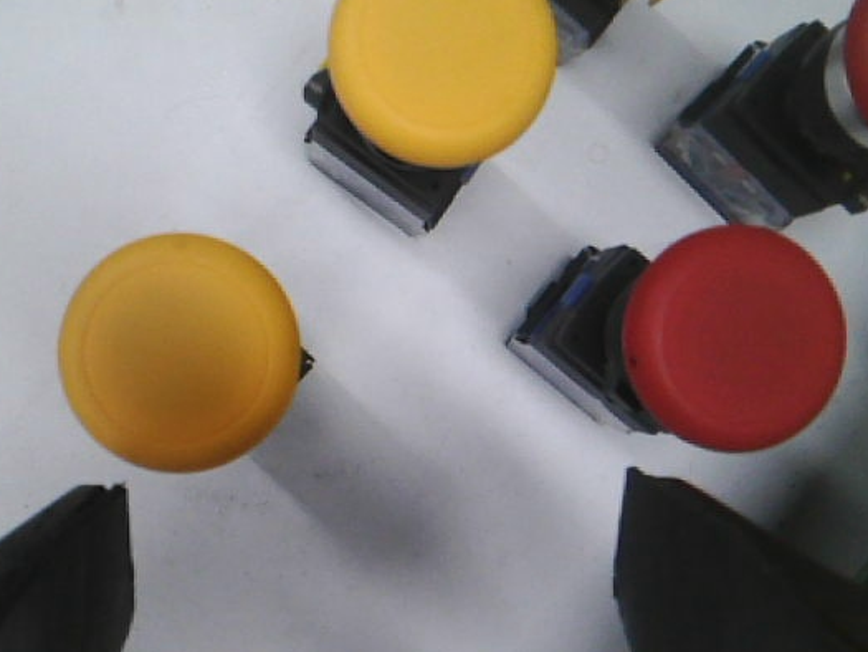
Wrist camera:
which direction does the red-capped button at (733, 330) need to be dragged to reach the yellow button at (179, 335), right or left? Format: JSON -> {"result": "left"}
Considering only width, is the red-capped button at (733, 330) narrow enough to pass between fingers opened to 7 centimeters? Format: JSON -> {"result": true}
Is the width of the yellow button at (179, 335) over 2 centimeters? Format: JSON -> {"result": true}
